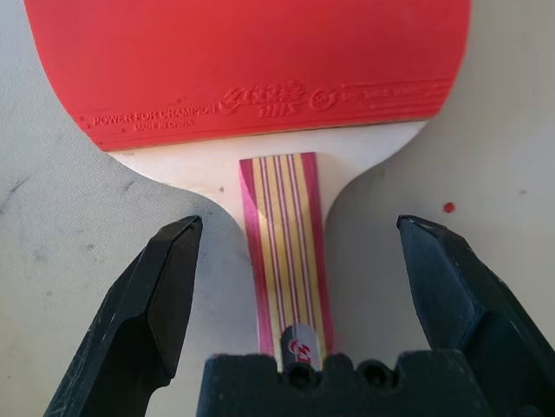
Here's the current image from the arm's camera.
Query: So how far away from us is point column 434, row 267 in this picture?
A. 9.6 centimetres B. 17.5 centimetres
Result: A.
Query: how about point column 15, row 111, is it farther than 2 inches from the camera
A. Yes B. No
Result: A.
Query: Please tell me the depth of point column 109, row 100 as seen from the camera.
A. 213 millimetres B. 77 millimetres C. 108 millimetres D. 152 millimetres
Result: C.
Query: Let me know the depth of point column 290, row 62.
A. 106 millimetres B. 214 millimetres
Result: A.
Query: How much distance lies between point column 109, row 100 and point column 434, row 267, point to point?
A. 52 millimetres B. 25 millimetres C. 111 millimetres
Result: C.
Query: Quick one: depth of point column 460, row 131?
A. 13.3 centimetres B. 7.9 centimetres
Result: A.
